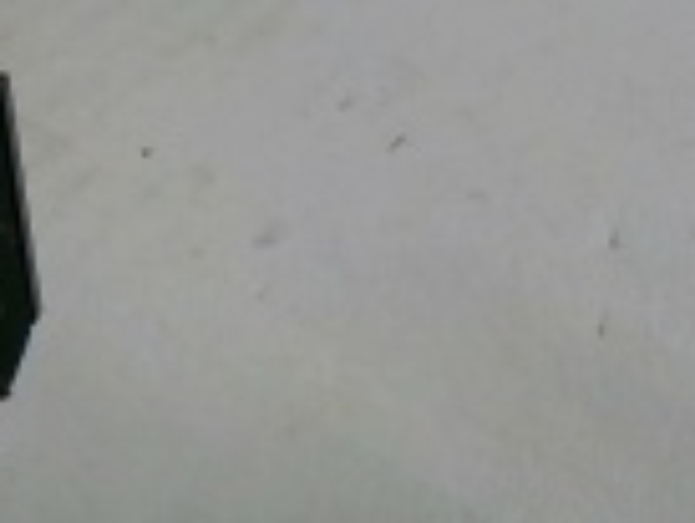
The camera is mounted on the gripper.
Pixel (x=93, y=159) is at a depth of 0.194 metres.
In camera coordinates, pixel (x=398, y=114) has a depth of 0.202 metres.
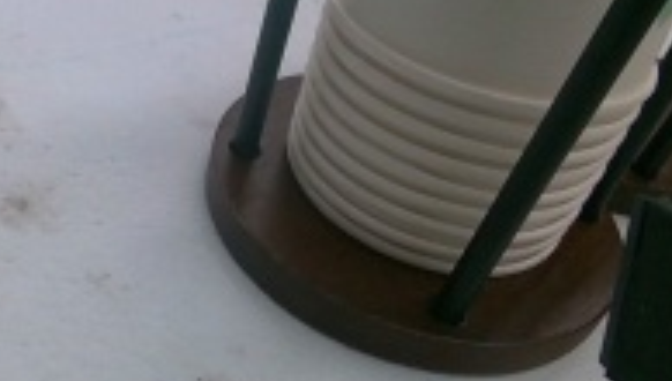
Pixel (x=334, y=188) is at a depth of 0.178 metres.
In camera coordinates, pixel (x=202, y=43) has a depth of 0.258 metres.
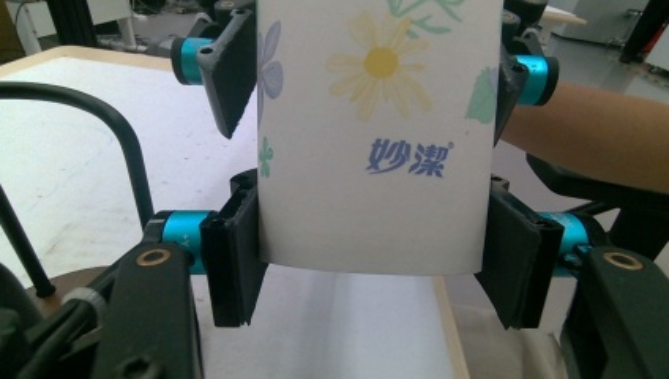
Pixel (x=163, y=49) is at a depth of 1.801 metres.
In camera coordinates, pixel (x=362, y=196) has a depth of 0.069 metres.
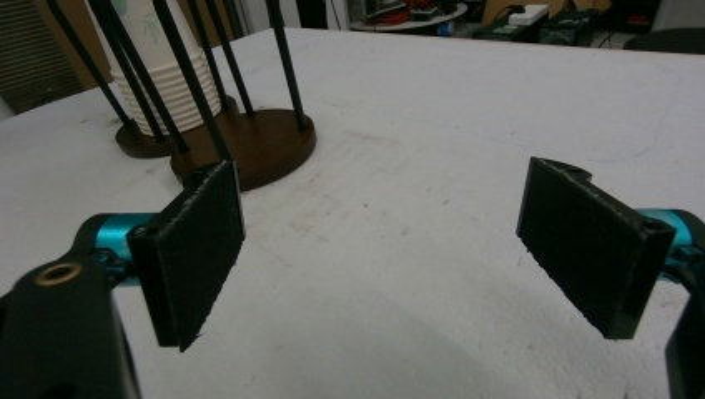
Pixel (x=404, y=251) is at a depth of 0.174 metres.
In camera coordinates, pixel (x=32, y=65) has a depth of 1.532 metres.
